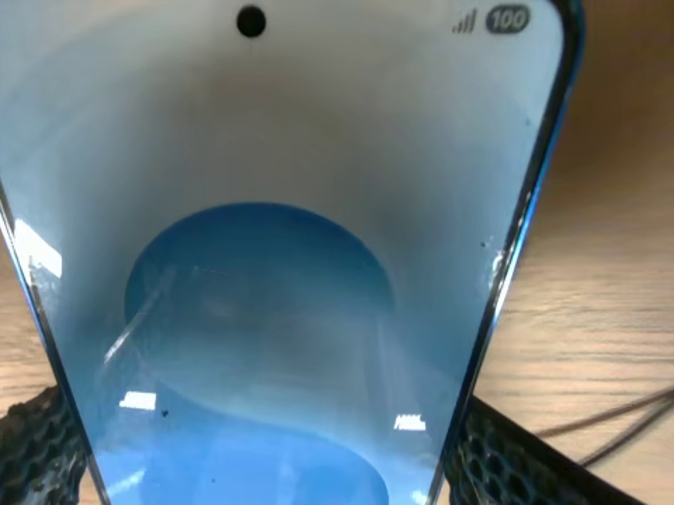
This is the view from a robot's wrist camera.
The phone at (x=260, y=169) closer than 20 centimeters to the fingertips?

yes

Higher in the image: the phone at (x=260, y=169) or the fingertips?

the phone at (x=260, y=169)

